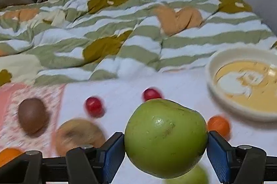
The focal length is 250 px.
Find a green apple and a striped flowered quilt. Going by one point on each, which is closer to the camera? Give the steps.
Green apple: pixel (166, 142), depth ≈ 13.1 cm
Striped flowered quilt: pixel (101, 36), depth ≈ 96.5 cm
Depths: 13.1 < 96.5
Closer to the camera: green apple
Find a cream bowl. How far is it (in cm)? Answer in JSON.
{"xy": [259, 89], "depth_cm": 43.5}
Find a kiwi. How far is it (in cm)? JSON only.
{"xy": [32, 114], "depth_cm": 34.4}
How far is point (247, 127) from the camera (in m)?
0.37
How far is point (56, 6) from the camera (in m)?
1.17
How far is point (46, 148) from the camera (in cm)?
33.3
